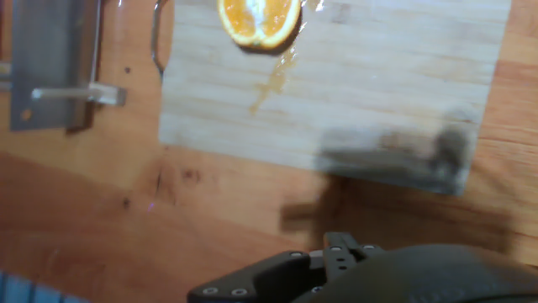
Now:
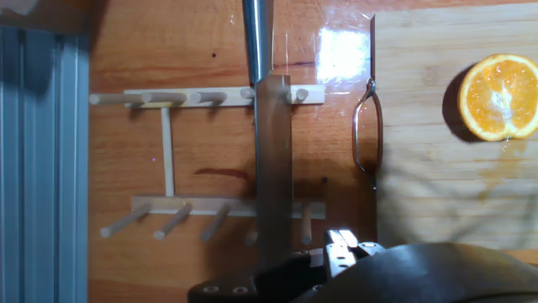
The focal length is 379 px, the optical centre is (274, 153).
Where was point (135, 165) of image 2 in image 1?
out of view
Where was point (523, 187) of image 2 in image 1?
[291, 104]
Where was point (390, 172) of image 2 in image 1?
[176, 69]
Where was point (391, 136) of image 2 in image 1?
[177, 33]
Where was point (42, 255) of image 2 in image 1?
out of view
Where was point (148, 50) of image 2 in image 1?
out of view
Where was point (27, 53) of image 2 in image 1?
out of view
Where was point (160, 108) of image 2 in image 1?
out of view
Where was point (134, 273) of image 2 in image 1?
out of view
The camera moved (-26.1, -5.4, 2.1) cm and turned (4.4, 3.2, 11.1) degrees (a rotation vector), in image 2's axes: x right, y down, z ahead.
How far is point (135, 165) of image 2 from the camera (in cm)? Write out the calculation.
Match in image 1: out of view, so can't triangulate
Depth ≈ 43.0 cm
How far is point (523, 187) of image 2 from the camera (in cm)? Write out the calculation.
Match in image 1: (291, 104)
Lens distortion: small
Without the rotation = (291, 104) rotated by (-4.4, -3.2, -11.1) degrees = (263, 133)
Disparity in x = 263 − 523 = -260 px
Pixels from centre = 263 − 274 = -11 px
Depth = (focal length × move right − pixels from centre × move ahead) / disparity = (379 × (-26.1) − (-11) × 2.1) / (-260) = (-9891.9 − (-23.1)) / (-260) = -9868.8 / (-260) = 38.0 cm
